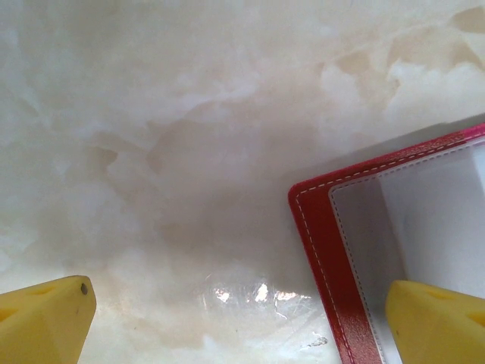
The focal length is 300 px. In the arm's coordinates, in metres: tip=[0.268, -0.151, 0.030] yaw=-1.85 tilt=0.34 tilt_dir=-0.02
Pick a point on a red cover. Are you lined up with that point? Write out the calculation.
Red cover: at (311, 204)
Going straight down, the gripper lands at: (244, 267)
Gap right in the picture ≈ 0.023 m
Gap up in the picture ≈ 0.025 m
Picture right, in the arm's axes = (cos(yaw), sin(yaw)) = (cos(-1.85), sin(-1.85)) = (-0.276, -0.961)
Picture up, in the arm's axes = (-sin(yaw), cos(yaw)) = (0.961, -0.276)
Move = gap right × picture right + gap up × picture up = 0.023 × (-0.276, -0.961) + 0.025 × (0.961, -0.276) = (0.018, -0.029) m
Target = tip + move = (0.268, -0.151) + (0.018, -0.029) = (0.286, -0.180) m
Distance to move = √(0.018² + (-0.029)²) = 0.034 m
Lined up (within 0.02 m)? 0.034 ≥ 0.02, so no
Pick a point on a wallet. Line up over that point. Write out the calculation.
Wallet: at (399, 215)
Going straight down, the gripper lands at: (244, 267)
Gap right in the picture ≈ 0.054 m
Gap up in the picture ≈ 0.022 m
Picture right, in the arm's axes = (cos(yaw), sin(yaw)) = (cos(-1.85), sin(-1.85)) = (-0.276, -0.961)
Picture up, in the arm's axes = (-sin(yaw), cos(yaw)) = (0.961, -0.276)
Move = gap right × picture right + gap up × picture up = 0.054 × (-0.276, -0.961) + 0.022 × (0.961, -0.276) = (0.006, -0.058) m
Target = tip + move = (0.268, -0.151) + (0.006, -0.058) = (0.274, -0.209) m
Distance to move = √(0.006² + (-0.058)²) = 0.058 m
Lined up before the move (within 0.02 m)? 0.058 ≥ 0.02, so no
